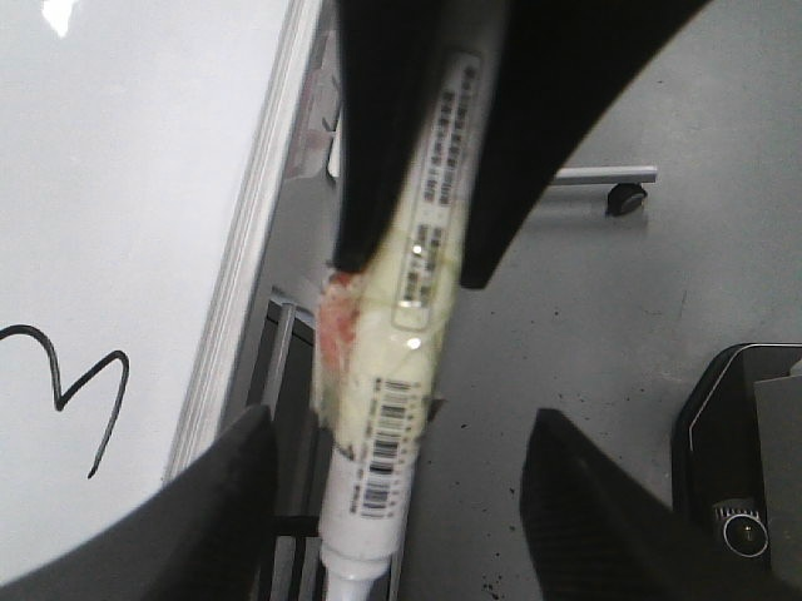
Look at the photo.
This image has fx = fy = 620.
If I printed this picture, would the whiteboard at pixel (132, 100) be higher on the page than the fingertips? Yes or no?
yes
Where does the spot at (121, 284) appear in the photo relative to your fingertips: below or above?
above
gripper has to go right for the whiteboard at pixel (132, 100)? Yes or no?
no
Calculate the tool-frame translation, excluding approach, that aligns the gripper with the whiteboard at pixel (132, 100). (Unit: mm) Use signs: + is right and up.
(-120, 47)
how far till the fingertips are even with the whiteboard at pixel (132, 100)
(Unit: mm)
199
